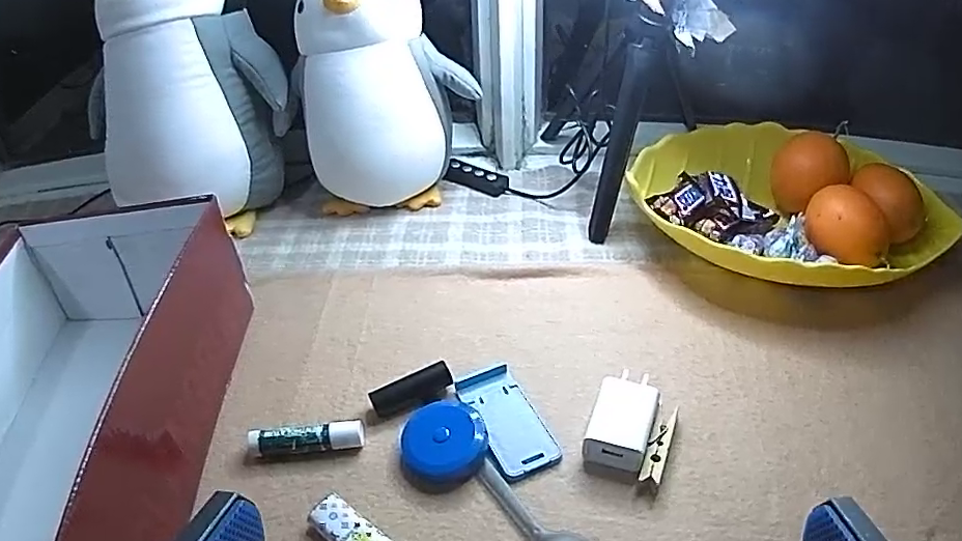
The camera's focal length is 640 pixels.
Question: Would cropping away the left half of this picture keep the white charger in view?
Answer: Yes

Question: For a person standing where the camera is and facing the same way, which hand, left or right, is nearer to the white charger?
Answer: Right

